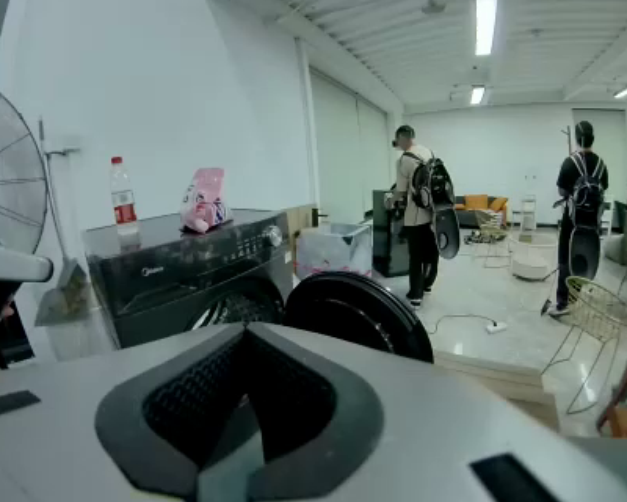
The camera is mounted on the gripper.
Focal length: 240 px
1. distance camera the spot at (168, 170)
Its depth is about 103.7 cm.
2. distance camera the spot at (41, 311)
Its depth is about 57.0 cm.
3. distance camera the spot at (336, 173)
Its depth is about 290.0 cm.
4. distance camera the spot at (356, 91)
Its depth is about 329.3 cm.
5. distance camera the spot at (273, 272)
Its depth is about 75.6 cm.
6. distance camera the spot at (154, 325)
Its depth is about 44.3 cm.
